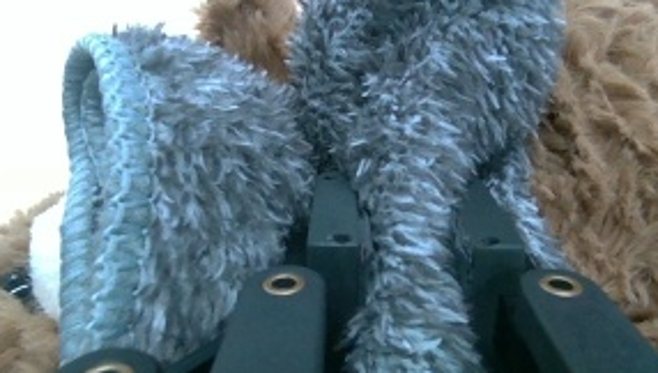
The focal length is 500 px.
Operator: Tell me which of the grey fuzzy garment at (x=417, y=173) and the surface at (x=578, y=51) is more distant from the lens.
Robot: surface at (x=578, y=51)
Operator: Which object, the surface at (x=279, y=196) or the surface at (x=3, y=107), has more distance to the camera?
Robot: surface at (x=3, y=107)
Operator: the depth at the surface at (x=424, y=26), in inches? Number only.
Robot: 3.9
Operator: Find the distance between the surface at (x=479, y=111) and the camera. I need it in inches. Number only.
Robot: 3.9
